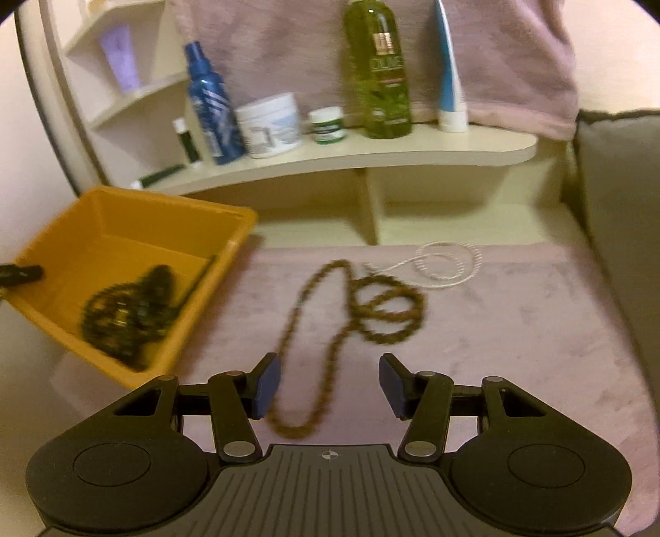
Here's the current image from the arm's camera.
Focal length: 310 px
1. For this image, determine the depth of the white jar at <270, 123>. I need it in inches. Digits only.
10.5
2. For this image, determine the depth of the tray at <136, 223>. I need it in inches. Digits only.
13.3
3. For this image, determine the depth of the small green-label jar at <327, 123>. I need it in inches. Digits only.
10.6
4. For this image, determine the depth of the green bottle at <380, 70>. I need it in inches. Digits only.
8.5
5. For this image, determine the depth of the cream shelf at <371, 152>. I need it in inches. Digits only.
9.5
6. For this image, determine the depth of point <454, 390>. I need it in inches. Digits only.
3.2
